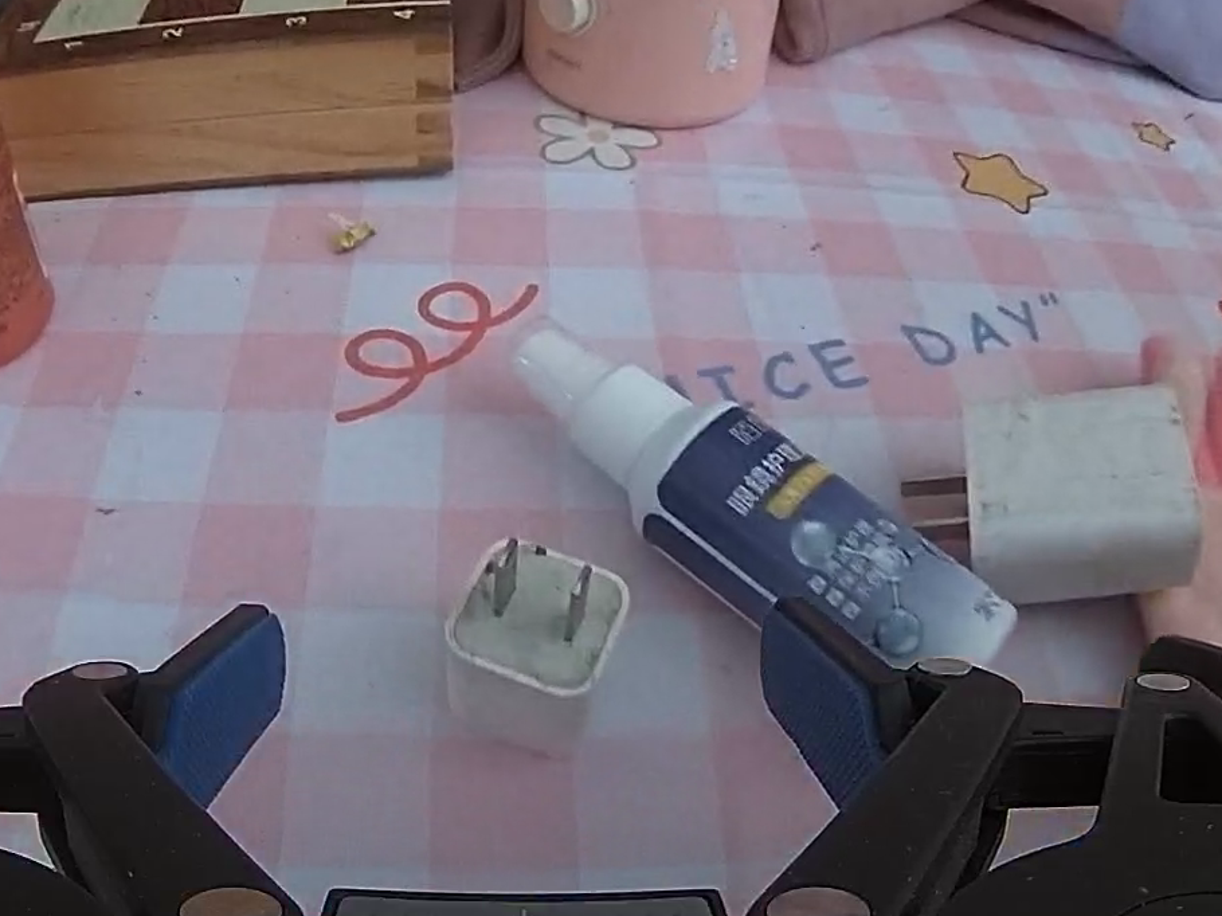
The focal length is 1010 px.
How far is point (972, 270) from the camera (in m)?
0.279
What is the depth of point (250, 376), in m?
0.235
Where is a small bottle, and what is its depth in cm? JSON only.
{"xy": [723, 490], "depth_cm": 18.2}
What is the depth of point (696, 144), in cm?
31.3
